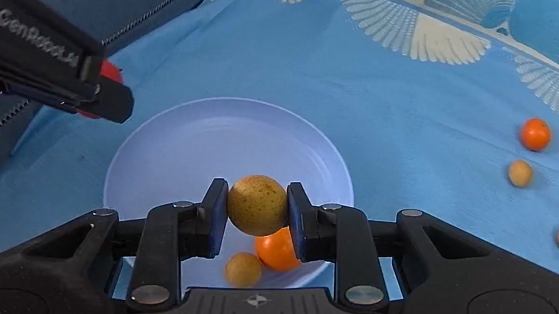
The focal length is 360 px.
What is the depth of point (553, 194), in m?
0.285
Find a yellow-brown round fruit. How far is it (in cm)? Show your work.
Pixel: (257, 209)
Endpoints: (257, 175), (257, 236)
Size in pixels = 236 − 175 = 61 px
Real size ≈ 2.1 cm
Distance = focal length × real size ÷ size in pixels = 360 × 2.1 ÷ 61 = 12.4 cm
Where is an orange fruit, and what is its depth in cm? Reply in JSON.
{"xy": [535, 132], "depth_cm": 32.1}
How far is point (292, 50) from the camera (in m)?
0.443
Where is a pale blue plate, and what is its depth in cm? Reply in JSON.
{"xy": [193, 143], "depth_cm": 32.0}
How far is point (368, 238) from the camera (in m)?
0.079
